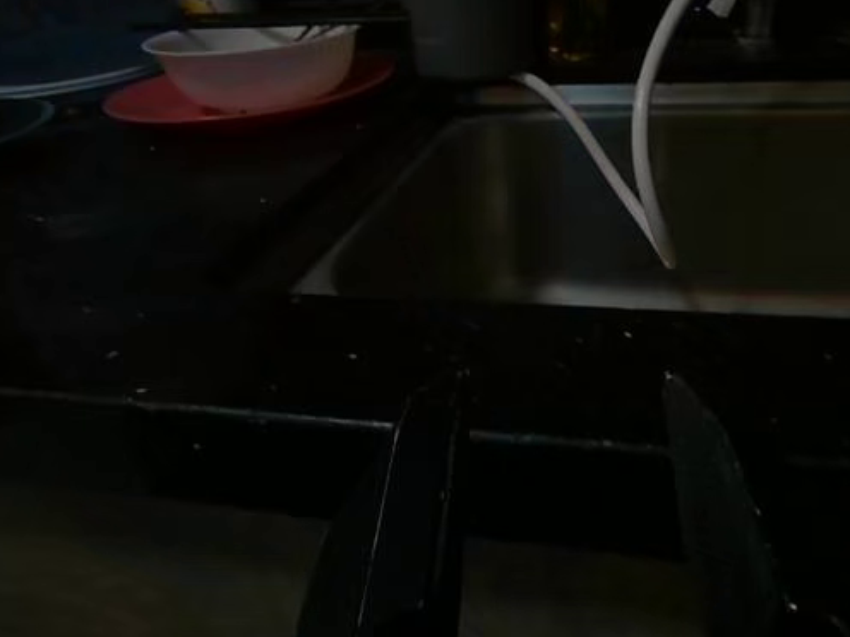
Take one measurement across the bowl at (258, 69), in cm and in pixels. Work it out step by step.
Actual size ≈ 12.9 cm
Opposite edges: (167, 72), (351, 66)
Size in the image = √((351 − 167)² + (72 − 66)²) = 184 px
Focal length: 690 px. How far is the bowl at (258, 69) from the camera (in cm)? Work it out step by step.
Depth = focal length × actual size / size in the image = 690 × 12.9 / 184 = 48.4 cm
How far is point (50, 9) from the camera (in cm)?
59.2
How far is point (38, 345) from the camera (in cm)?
25.1
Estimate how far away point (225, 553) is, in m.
0.291
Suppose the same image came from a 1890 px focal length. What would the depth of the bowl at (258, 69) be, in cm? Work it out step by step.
Depth = focal length × actual size / size in the image = 1890 × 12.9 / 184 = 132.5 cm
